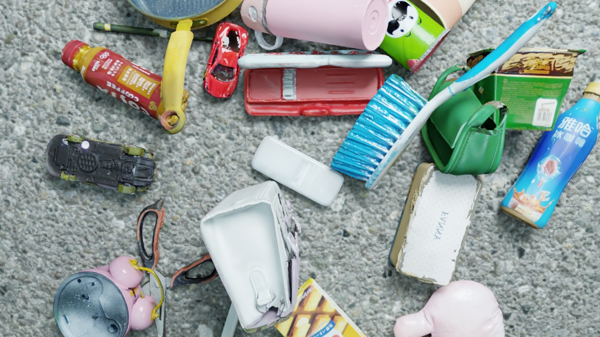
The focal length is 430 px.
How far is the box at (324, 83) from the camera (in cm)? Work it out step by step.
Edge pixels: (238, 65), (392, 60)
True size parallel to the image plane ~ 21.0 cm
Apparent size = sqrt((392 - 238)**2 + (65 - 60)**2) = 154 px
Distance = focal length * true size / apparent size = 430 * 21.0 / 154 = 58.6 cm
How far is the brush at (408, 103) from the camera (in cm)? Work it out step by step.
Edge pixels: (363, 180), (553, 1)
True size parallel to the image plane ~ 32.4 cm
Apparent size = sqrt((553 - 363)**2 + (180 - 1)**2) = 261 px
Distance = focal length * true size / apparent size = 430 * 32.4 / 261 = 53.4 cm
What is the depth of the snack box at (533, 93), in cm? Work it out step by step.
Edge pixels: (471, 53), (584, 52)
True size parallel to the image plane ~ 15.2 cm
Apparent size = sqrt((584 - 471)**2 + (53 - 52)**2) = 113 px
Distance = focal length * true size / apparent size = 430 * 15.2 / 113 = 57.8 cm
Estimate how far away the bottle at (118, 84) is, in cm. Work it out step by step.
Edge pixels: (61, 53), (163, 107)
True size parallel to the image plane ~ 16.3 cm
Apparent size = sqrt((163 - 61)**2 + (107 - 53)**2) = 115 px
Distance = focal length * true size / apparent size = 430 * 16.3 / 115 = 60.9 cm
